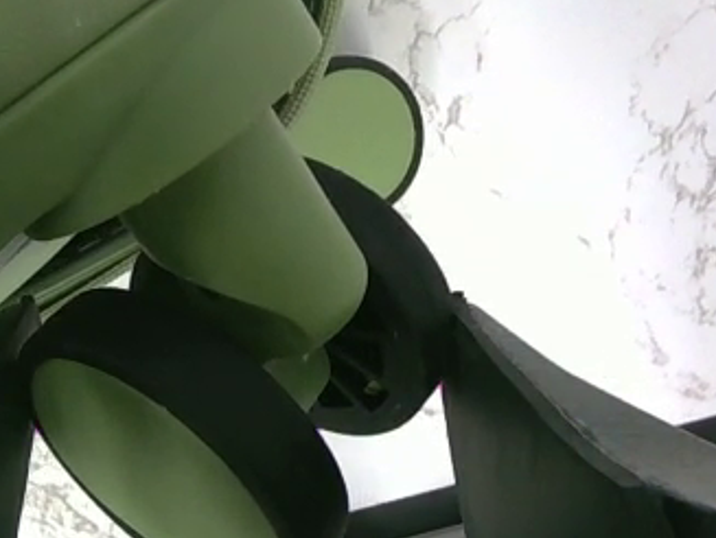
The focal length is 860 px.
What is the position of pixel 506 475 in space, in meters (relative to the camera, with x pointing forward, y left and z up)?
(0.107, -0.017, -0.024)

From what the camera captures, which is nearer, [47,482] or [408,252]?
[408,252]

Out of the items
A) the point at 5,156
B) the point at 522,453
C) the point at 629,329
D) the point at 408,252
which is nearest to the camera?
the point at 5,156

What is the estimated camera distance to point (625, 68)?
350mm

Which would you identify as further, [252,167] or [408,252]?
[408,252]

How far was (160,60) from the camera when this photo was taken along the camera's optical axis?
0.271 ft

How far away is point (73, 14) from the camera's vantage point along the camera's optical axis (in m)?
0.075

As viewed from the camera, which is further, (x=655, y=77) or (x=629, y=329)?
(x=629, y=329)

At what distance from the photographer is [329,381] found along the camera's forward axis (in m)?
0.144

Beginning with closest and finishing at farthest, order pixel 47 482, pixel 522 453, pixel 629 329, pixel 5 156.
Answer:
pixel 5 156, pixel 522 453, pixel 47 482, pixel 629 329

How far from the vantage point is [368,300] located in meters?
0.134

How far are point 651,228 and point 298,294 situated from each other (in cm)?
29.9

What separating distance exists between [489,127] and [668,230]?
97 millimetres

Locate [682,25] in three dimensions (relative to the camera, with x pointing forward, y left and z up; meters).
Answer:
(0.349, -0.127, 0.097)

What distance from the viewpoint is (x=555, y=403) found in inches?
3.98

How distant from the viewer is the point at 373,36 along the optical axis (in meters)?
0.319

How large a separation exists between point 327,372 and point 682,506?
0.261ft

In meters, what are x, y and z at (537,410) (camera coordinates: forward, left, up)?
(0.099, -0.019, -0.015)

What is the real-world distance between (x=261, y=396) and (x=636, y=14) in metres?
0.285

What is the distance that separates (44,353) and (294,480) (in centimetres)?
3.9

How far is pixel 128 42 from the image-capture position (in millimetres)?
79

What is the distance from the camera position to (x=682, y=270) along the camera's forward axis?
0.393m

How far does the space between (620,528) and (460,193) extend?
28.2 centimetres
